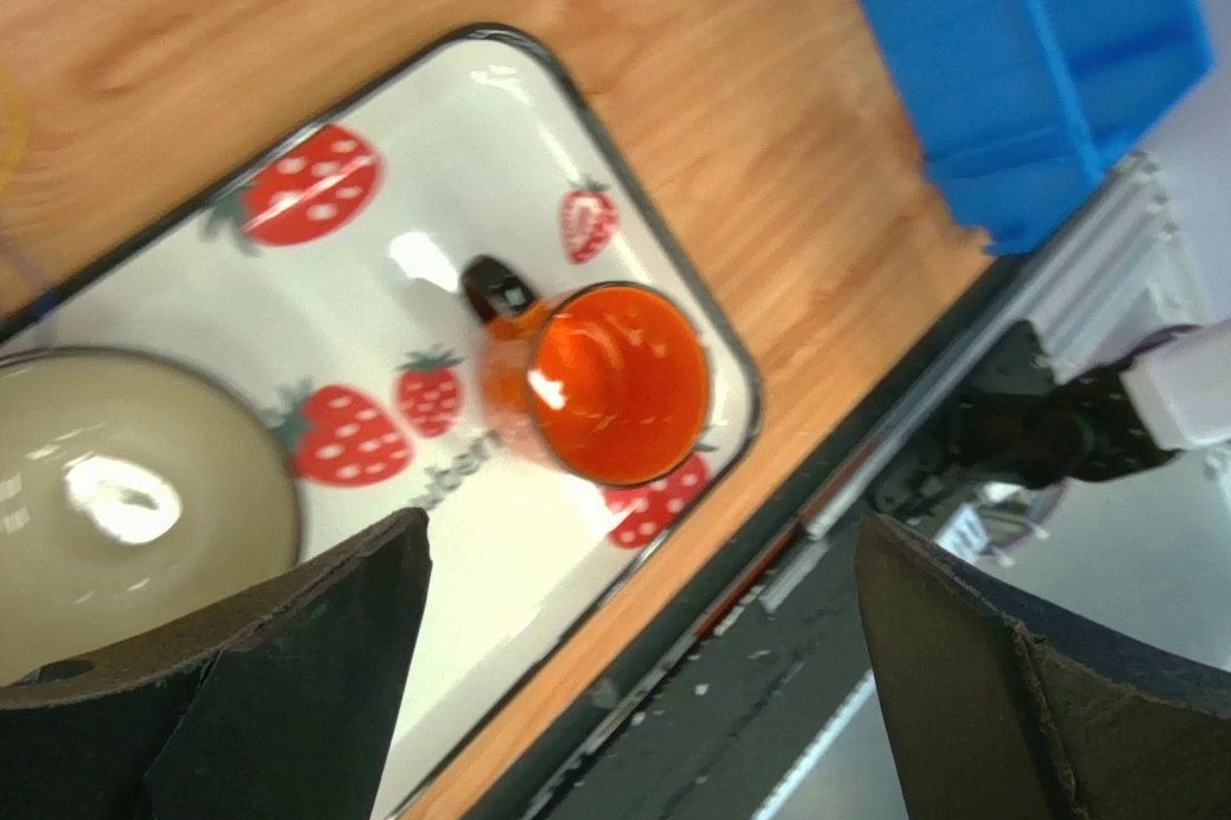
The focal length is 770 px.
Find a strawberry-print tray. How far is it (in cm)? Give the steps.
Position in the image: (284, 286)
Edges: (208, 191), (609, 591)
Size in the image = sqrt((609 - 208)^2 + (591 - 191)^2) = 566 px
Physical size: about 26.7 cm
Depth = focal length * physical size / size in the image = 770 * 26.7 / 566 = 36.3 cm
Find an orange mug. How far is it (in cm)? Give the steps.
Position in the image: (595, 366)
Edges: (482, 359), (709, 401)
Size in the image = sqrt((709 - 482)^2 + (401 - 359)^2) = 231 px
Physical size: about 10.9 cm
Depth = focal length * physical size / size in the image = 770 * 10.9 / 231 = 36.3 cm
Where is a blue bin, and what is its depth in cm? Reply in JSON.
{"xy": [1039, 81], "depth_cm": 42.2}
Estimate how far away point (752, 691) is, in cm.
48.5
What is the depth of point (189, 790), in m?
0.071
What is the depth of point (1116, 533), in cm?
66.4
